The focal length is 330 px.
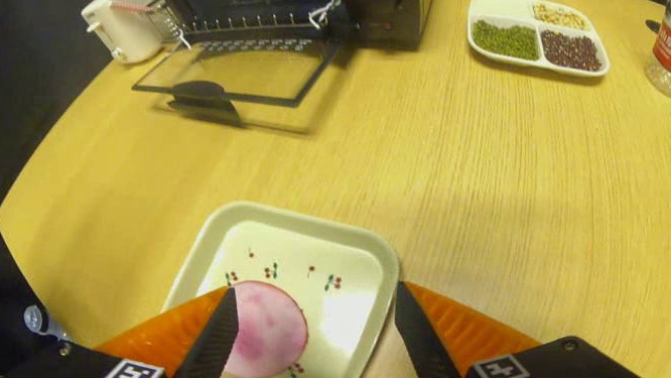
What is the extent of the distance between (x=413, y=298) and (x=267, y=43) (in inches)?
12.44

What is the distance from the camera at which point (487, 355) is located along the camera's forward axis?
84 millimetres

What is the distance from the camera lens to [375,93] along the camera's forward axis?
28.7cm

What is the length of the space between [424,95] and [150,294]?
1.012 feet

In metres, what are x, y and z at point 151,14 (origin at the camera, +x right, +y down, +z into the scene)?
(-0.286, -0.305, 0.373)

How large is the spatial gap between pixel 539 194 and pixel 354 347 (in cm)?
17.1

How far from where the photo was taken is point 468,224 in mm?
204

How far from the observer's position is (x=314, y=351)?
18.1 centimetres

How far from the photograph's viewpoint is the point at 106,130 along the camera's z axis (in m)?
0.38

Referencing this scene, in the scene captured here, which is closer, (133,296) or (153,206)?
(133,296)

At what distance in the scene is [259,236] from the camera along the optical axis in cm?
23.2

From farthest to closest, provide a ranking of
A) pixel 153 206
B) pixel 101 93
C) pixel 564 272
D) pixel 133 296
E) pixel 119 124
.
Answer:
pixel 101 93
pixel 119 124
pixel 153 206
pixel 133 296
pixel 564 272

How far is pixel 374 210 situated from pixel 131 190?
0.828 ft

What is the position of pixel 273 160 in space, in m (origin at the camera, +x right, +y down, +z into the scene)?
(-0.053, -0.027, 0.271)

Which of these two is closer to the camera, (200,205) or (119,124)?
(200,205)

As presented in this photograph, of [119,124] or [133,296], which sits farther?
[119,124]

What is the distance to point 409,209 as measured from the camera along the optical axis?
0.723 feet

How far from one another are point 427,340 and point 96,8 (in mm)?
615

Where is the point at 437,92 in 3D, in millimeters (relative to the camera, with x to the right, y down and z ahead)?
(94, -97, 269)

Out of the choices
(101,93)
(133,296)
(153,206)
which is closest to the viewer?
(133,296)

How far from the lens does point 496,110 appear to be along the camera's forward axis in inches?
9.59

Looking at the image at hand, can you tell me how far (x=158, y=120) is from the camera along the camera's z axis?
1.137 feet

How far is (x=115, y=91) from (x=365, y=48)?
0.44 meters
